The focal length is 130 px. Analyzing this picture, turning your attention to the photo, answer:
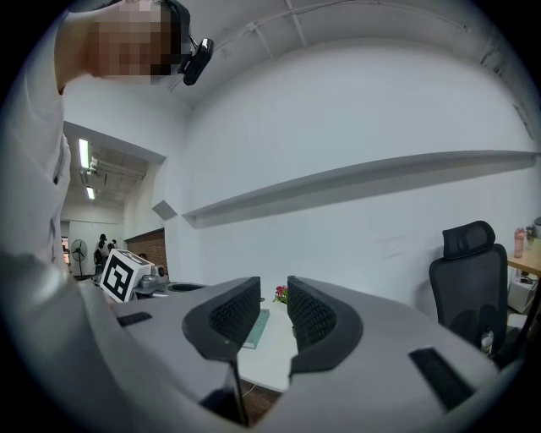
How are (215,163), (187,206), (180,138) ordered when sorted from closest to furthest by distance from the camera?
(215,163) < (187,206) < (180,138)

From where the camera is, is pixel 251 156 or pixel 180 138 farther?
pixel 180 138

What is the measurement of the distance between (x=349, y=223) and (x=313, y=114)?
2.281 feet

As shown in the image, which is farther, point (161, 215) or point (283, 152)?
point (161, 215)

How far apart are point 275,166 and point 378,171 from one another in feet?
2.024

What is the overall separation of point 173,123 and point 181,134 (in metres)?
0.185

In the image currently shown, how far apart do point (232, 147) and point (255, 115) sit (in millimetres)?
308

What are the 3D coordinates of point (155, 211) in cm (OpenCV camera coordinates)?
(-126.1, -4.2, 108.7)

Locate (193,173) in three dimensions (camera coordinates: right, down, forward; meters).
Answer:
(-0.729, -0.376, 1.033)

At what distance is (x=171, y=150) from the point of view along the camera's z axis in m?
1.057

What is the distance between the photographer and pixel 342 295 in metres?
0.066

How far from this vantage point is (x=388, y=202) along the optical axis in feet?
1.917

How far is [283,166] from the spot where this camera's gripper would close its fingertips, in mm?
676

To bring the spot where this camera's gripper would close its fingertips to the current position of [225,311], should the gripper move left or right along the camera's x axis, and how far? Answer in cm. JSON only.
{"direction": "left", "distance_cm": 2.2}

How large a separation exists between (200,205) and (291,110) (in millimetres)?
966

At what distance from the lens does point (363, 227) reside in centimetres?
63.6

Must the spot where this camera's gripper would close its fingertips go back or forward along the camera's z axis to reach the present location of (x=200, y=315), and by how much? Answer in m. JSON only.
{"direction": "back", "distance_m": 0.057}

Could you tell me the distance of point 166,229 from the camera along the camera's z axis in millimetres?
1136

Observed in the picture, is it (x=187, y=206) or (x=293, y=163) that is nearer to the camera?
(x=293, y=163)

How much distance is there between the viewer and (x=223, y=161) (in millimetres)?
887

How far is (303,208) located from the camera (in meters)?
0.777

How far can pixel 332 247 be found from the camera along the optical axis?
69.4 cm

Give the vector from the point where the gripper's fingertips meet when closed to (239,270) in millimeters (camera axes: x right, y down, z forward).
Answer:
(-249, 374, 819)

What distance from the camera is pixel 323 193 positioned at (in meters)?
0.738

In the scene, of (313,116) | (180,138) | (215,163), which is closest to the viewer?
(313,116)

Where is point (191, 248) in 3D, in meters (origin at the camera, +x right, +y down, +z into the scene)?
(-0.777, 0.319, 1.083)

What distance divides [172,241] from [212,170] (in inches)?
31.74
